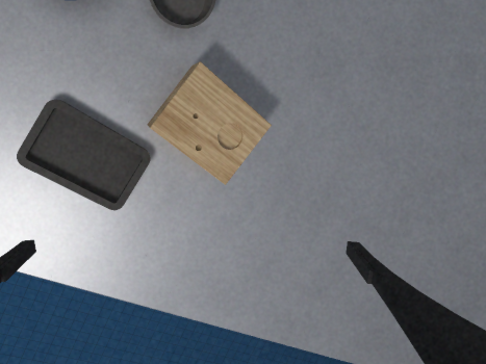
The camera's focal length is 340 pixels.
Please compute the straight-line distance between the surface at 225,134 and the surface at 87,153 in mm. 137
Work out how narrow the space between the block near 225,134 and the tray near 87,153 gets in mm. 21
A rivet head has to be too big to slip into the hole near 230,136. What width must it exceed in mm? 26
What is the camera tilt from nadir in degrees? 24
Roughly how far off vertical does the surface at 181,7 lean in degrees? 90
